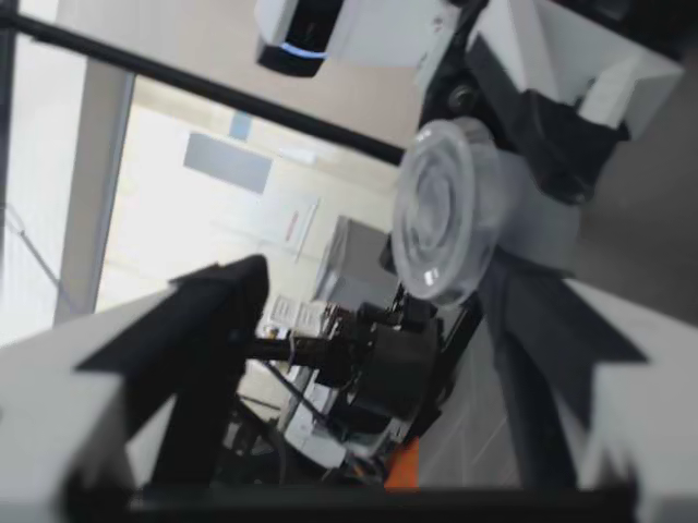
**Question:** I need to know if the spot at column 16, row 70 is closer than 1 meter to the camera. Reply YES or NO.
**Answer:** NO

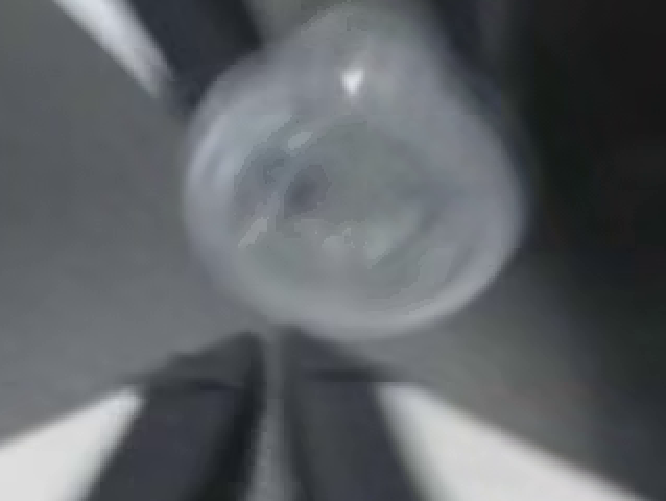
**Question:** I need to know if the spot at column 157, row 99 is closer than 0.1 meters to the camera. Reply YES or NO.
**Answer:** NO

